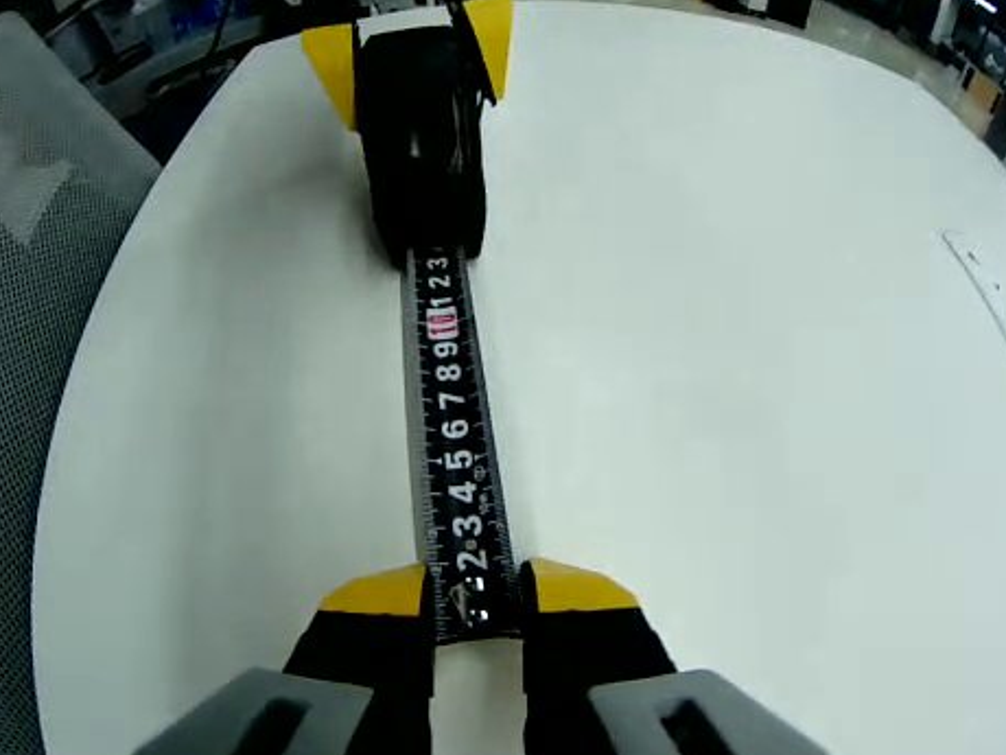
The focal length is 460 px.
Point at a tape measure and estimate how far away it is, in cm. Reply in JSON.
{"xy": [462, 517], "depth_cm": 12.0}
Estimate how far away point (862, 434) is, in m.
0.140
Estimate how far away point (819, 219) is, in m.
0.212
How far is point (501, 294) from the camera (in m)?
0.184
